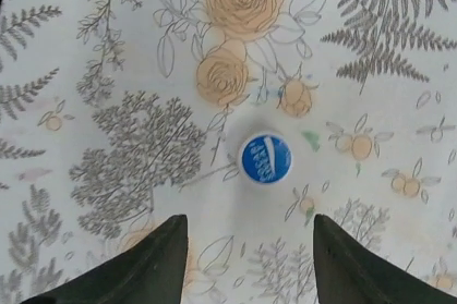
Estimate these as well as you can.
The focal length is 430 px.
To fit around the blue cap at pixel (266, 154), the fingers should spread 2.6cm.
